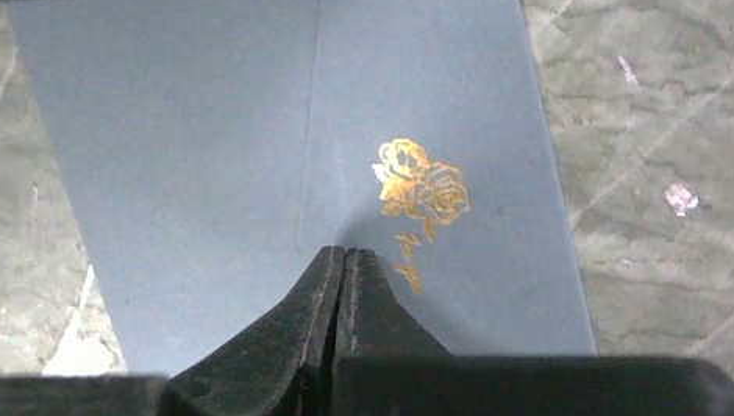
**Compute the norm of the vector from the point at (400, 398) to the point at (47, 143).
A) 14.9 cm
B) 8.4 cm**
A

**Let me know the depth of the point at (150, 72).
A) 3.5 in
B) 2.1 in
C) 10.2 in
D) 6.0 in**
D

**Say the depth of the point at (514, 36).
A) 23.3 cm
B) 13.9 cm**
B

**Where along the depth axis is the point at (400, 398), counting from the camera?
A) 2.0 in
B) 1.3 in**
B

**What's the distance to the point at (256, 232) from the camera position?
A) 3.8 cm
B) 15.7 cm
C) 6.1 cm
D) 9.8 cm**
B

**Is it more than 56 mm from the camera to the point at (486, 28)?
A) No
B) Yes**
B

